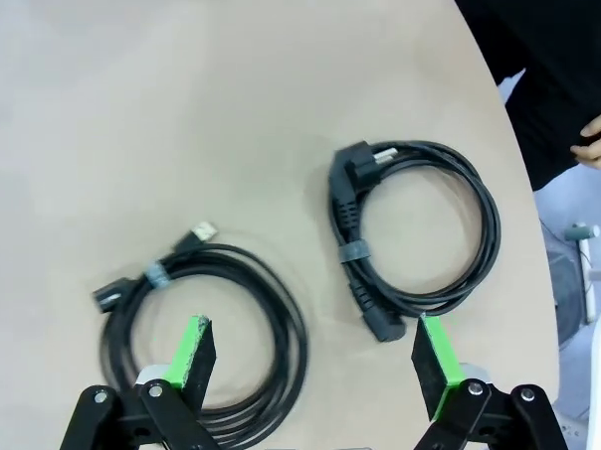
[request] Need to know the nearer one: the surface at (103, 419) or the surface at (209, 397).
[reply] The surface at (103, 419)
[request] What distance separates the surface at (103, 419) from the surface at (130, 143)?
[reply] Approximately 0.243 m
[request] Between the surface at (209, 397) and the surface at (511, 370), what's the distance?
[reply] Approximately 0.283 m
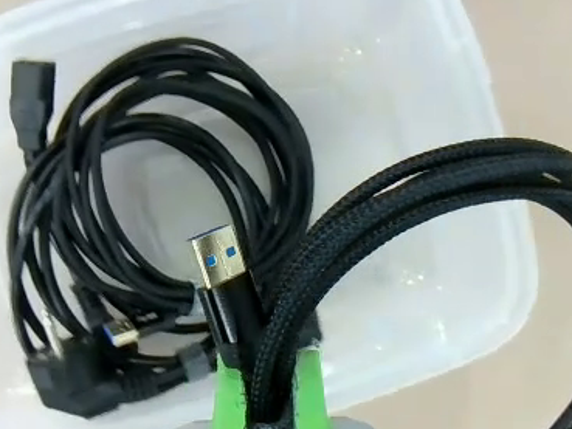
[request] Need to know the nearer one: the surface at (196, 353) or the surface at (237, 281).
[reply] The surface at (237, 281)
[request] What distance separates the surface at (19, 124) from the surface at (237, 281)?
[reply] Approximately 0.181 m
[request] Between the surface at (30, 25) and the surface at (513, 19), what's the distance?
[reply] Approximately 0.323 m
